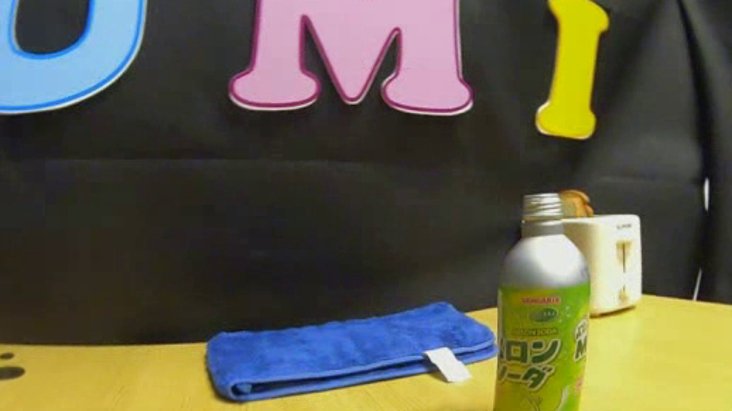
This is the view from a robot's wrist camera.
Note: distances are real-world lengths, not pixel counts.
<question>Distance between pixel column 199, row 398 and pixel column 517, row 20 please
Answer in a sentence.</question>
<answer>The Euclidean distance from pixel column 199, row 398 to pixel column 517, row 20 measures 778 millimetres.</answer>
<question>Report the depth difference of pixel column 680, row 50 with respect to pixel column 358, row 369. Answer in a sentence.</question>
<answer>Seen from the camera, pixel column 680, row 50 lies further off than pixel column 358, row 369 by about 372 millimetres.</answer>
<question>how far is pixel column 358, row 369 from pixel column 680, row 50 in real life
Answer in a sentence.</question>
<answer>The Euclidean distance from pixel column 680, row 50 to pixel column 358, row 369 measures 1042 millimetres.</answer>
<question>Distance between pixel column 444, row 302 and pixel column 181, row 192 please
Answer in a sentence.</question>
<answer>The real-world distance between pixel column 444, row 302 and pixel column 181, row 192 is approximately 457 millimetres.</answer>
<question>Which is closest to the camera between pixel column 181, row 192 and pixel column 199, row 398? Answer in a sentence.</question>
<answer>Between pixel column 181, row 192 and pixel column 199, row 398, the one more in the foreground is pixel column 199, row 398.</answer>
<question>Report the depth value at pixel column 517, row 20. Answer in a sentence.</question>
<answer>Pixel column 517, row 20 is at a depth of 679 millimetres.</answer>
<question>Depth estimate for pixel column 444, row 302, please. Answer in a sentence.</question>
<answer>Pixel column 444, row 302 lies at roughly 720 millimetres from the camera.</answer>
